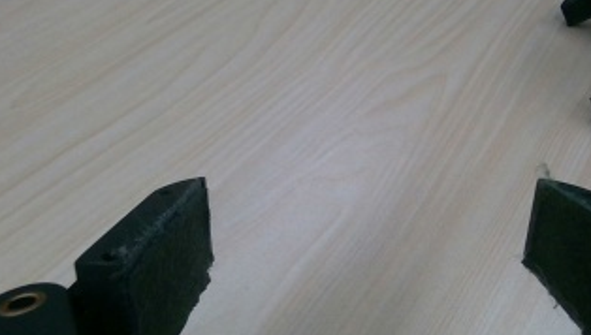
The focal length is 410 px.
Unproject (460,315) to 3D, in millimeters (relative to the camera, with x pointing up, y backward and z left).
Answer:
(-70, -185, -78)

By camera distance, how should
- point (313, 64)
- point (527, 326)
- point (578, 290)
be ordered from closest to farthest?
point (578, 290)
point (527, 326)
point (313, 64)

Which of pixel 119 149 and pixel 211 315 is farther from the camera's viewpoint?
pixel 119 149

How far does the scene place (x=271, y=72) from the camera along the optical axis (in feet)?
0.885

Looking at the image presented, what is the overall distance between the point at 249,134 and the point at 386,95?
3.59 inches

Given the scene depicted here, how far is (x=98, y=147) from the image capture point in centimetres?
23.9

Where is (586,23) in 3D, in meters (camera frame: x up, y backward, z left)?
(0.113, -0.300, -0.228)

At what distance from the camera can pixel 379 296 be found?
19.1cm

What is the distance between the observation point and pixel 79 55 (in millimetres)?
279

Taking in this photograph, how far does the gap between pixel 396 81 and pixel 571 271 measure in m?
0.205

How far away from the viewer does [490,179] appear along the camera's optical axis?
22.5 centimetres

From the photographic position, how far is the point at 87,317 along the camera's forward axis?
67 millimetres

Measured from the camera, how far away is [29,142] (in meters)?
0.241

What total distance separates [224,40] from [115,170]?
116 mm

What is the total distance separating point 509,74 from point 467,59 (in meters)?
0.030

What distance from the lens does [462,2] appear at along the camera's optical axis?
31.2cm

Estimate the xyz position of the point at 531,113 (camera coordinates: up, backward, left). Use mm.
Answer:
(35, -252, -153)

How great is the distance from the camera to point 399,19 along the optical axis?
0.300 m

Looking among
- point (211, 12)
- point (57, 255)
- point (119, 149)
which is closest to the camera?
point (57, 255)

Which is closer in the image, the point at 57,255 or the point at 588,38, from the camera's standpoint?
the point at 57,255

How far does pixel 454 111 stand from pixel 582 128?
0.083m

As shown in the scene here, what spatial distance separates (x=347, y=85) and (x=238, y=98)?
0.229 feet

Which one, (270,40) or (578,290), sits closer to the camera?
(578,290)
